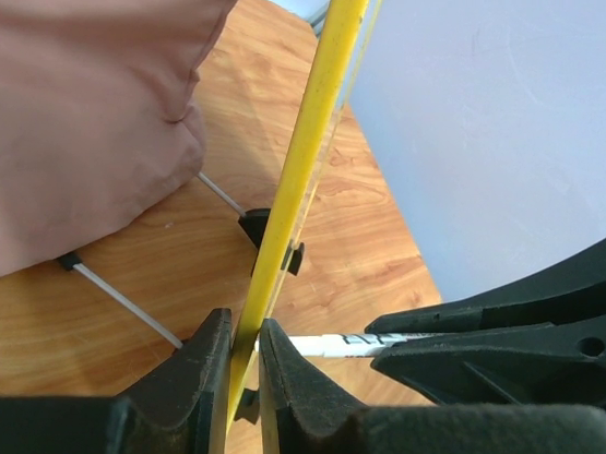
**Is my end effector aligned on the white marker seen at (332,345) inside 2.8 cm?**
no

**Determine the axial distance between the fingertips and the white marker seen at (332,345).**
2.1 cm

